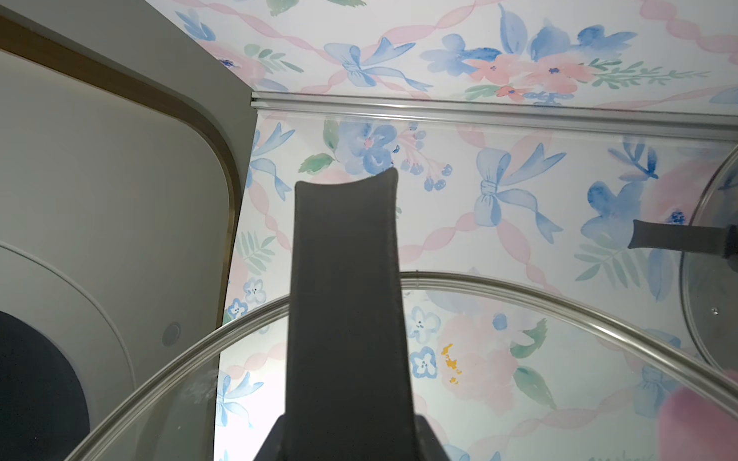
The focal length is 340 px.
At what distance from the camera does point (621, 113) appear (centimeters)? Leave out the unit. 59.5
